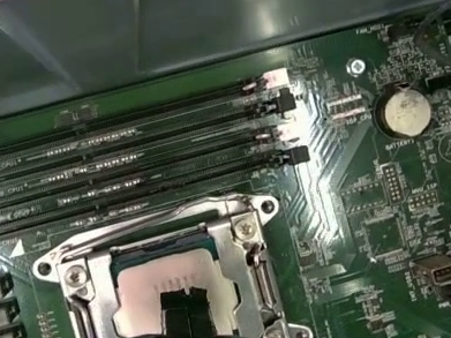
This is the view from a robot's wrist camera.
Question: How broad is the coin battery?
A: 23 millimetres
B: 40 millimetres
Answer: A: 23 millimetres

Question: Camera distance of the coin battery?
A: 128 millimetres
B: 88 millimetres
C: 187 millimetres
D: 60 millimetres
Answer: C: 187 millimetres

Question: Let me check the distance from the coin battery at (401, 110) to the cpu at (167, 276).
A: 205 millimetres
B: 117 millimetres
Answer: B: 117 millimetres

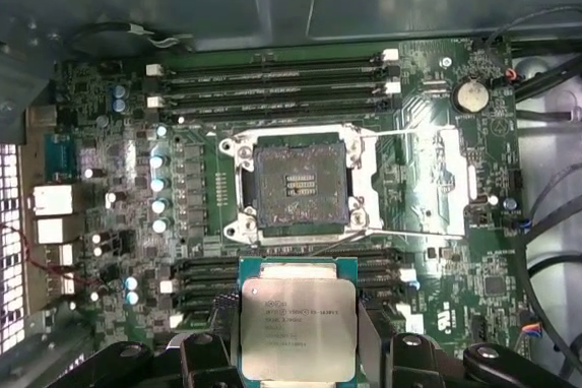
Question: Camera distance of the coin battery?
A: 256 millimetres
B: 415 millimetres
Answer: A: 256 millimetres

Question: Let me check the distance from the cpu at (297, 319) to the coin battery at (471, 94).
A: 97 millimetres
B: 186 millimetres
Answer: B: 186 millimetres

